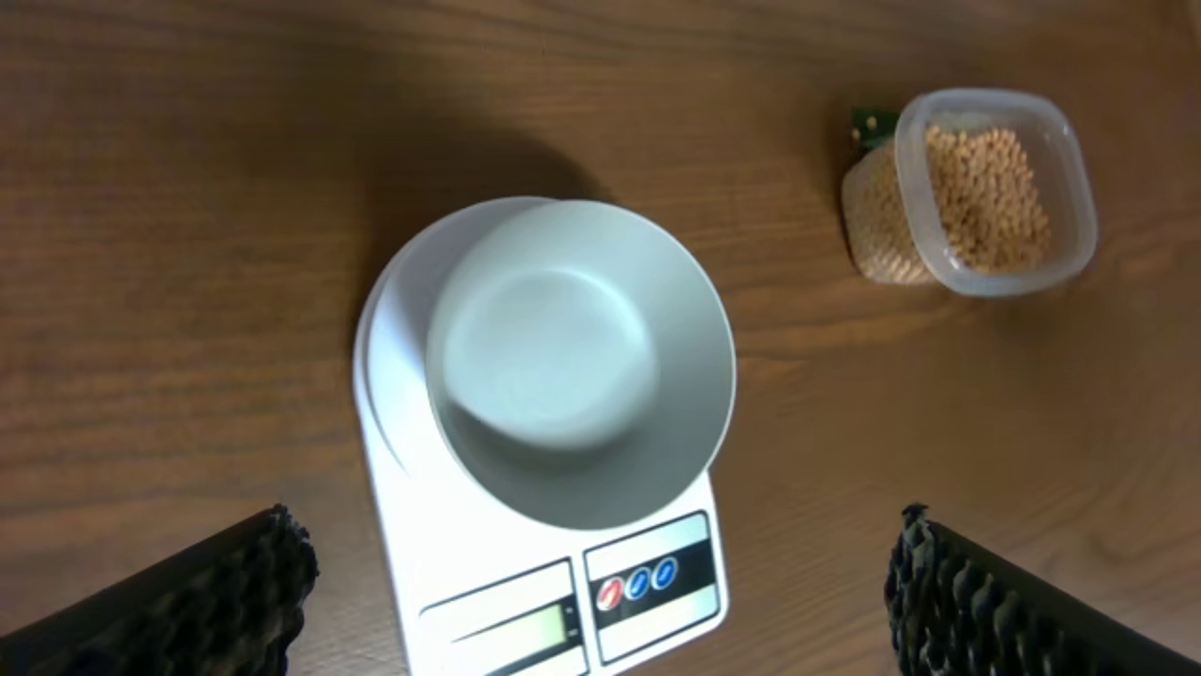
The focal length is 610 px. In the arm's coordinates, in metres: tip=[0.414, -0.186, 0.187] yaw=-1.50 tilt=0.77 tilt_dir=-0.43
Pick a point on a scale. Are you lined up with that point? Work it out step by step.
Scale: at (532, 599)
Spot straight below the gripper: (428, 495)
Offset right in the picture ≈ 0.048 m
Offset up in the picture ≈ -0.045 m
Picture right, in the arm's axes = (cos(yaw), sin(yaw)) = (cos(-1.50), sin(-1.50)) = (0.071, -0.997)
Picture up, in the arm's axes = (-sin(yaw), cos(yaw)) = (0.997, 0.071)
Move = offset right × picture right + offset up × picture up = 0.048 × (0.071, -0.997) + (-0.045) × (0.997, 0.071) = (-0.041, -0.051) m
New position = tip + move = (0.414, -0.186) + (-0.041, -0.051) = (0.373, -0.237) m
Distance to move = √((-0.041)² + (-0.051)²) = 0.065 m
Lined up (within 0.02 m)? 0.065 ≥ 0.02, so no
